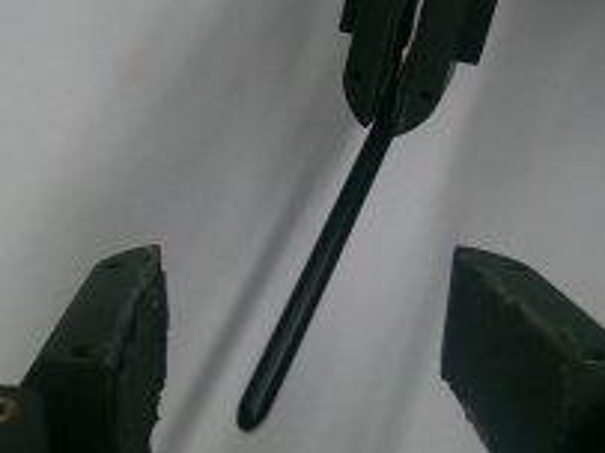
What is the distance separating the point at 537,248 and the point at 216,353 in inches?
4.31

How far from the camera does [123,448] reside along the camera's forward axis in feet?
0.242

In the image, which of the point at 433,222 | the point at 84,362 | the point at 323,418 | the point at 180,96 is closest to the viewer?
the point at 84,362

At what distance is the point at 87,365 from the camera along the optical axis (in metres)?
0.070

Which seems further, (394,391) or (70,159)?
(70,159)

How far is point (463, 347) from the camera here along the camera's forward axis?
3.83 inches

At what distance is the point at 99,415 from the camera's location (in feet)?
0.233

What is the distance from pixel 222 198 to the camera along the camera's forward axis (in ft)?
0.727

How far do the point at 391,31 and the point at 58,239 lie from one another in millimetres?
131

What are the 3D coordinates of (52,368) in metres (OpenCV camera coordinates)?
(-0.028, 0.016, 0.070)

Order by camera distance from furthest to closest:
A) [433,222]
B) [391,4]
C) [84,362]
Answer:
[433,222] > [391,4] > [84,362]

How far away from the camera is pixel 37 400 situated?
6.7 cm

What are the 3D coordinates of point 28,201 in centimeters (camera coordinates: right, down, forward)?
(-9.5, -0.9, 21.8)

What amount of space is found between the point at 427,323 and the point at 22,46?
187mm

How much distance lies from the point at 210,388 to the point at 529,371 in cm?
12.7

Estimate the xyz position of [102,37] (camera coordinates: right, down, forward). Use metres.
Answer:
(-0.080, -0.075, 0.255)

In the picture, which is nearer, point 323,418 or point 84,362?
point 84,362

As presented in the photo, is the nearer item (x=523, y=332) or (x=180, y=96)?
(x=523, y=332)

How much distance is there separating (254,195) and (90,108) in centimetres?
7.2

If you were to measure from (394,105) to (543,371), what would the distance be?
0.291ft

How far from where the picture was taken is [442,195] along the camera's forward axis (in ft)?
0.739

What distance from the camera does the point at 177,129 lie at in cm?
23.5

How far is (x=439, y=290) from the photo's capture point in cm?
20.9
